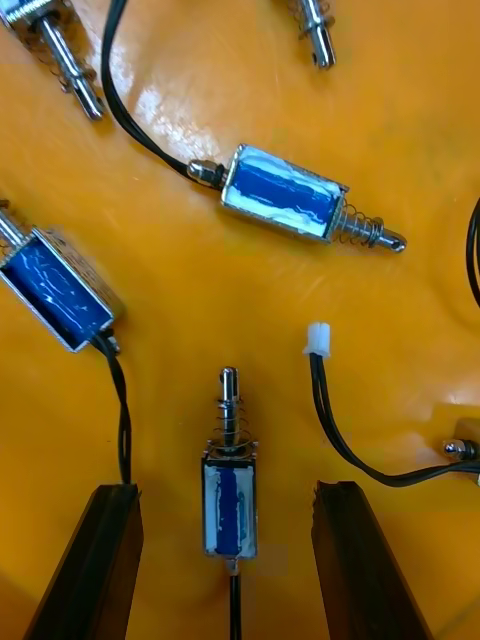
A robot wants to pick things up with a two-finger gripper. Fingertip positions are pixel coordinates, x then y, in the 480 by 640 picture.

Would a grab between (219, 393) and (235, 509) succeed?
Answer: No

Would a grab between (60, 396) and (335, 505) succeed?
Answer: No

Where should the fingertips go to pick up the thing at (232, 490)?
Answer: [[164, 454], [290, 451]]

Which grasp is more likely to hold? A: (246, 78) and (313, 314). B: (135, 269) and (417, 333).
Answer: A

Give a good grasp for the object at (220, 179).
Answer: [[272, 276], [324, 141]]

